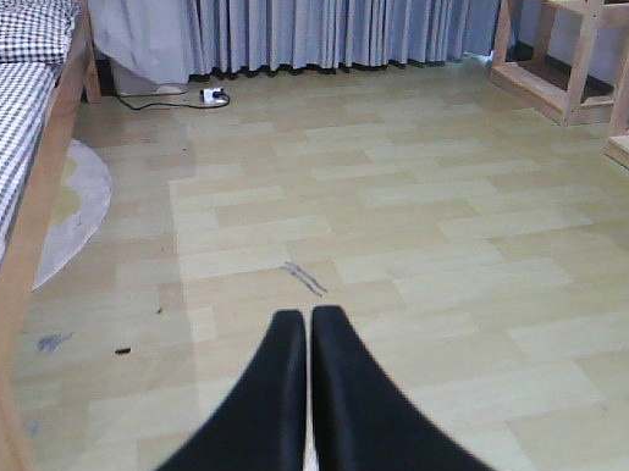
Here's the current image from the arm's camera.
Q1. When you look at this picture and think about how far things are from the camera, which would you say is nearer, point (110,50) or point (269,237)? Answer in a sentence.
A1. Between point (110,50) and point (269,237), the one more in the foreground is point (269,237).

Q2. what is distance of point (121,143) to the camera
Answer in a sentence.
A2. The estimated depth of point (121,143) from the camera is 239 cm.

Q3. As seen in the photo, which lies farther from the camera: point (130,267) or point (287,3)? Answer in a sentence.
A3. In this photo, of point (130,267) and point (287,3), the more distant one is point (287,3).

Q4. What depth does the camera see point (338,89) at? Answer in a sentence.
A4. The scene depth at point (338,89) is 299 cm.

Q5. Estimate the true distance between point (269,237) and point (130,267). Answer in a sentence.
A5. In the real scene, point (269,237) and point (130,267) are separated by 41 cm, point to point.

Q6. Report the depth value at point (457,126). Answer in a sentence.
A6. Point (457,126) lies at roughly 260 cm from the camera.

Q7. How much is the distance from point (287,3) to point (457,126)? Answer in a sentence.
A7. The vector from point (287,3) to point (457,126) has a length of 110 cm.

